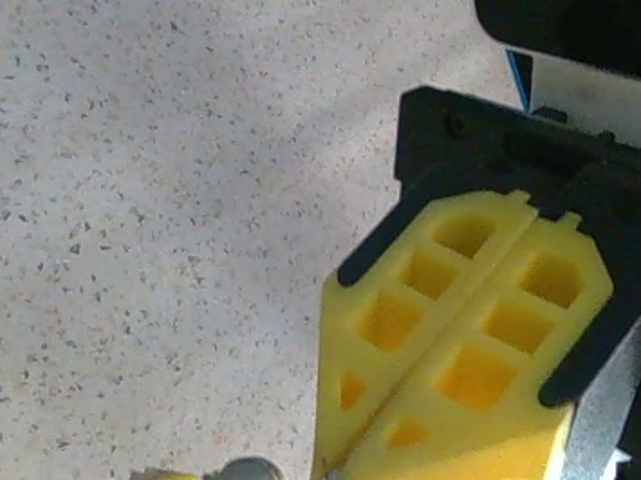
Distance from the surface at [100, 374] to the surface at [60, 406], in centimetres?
1.9 centimetres
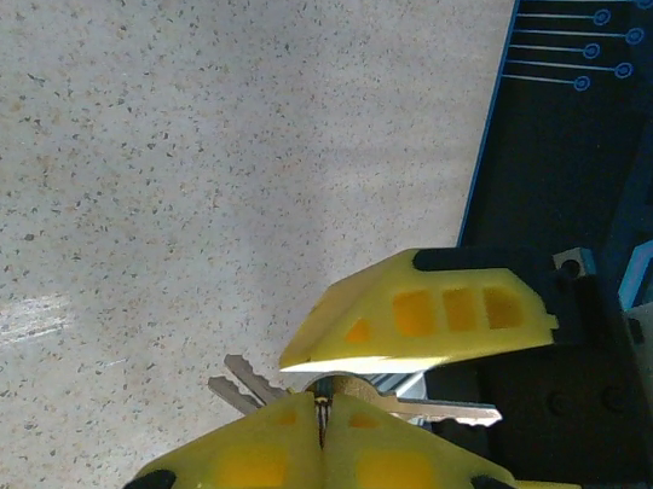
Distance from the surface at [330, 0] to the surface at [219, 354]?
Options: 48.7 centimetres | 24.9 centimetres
24.9 centimetres
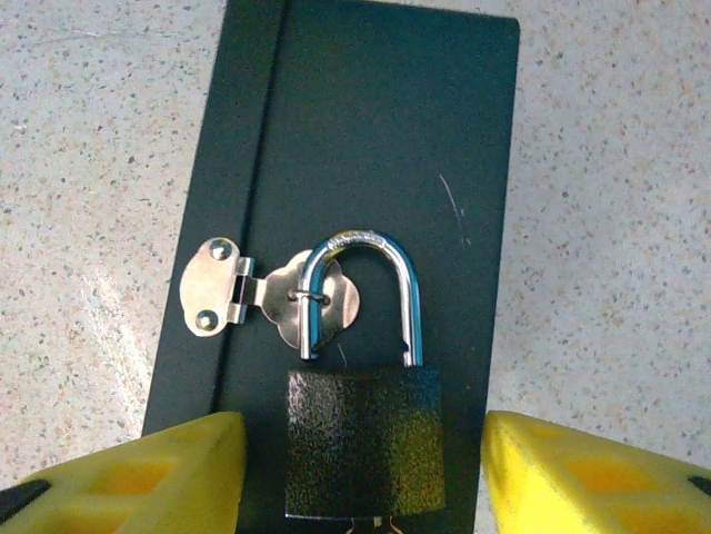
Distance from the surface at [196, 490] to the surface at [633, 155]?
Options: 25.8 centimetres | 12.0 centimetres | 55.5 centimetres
25.8 centimetres
